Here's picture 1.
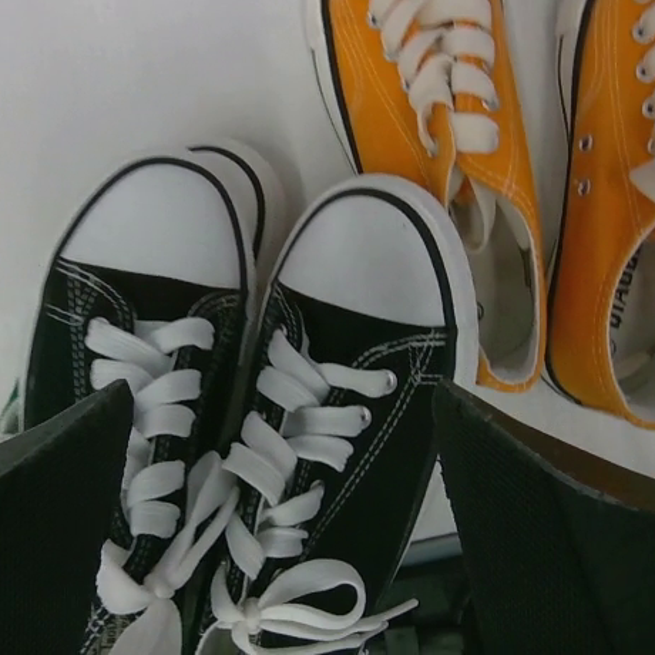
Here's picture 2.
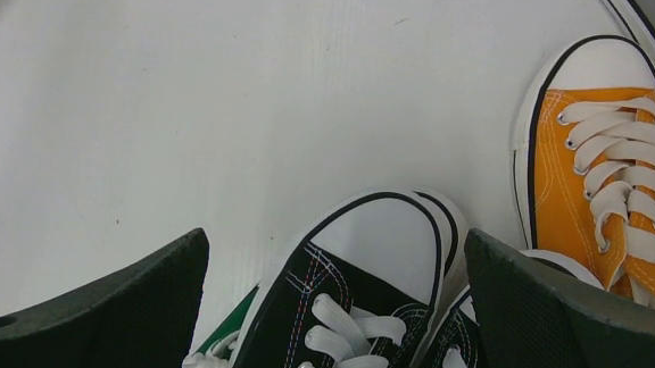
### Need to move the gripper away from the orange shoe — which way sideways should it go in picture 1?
Left.

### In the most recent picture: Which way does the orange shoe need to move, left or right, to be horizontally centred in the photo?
Left.

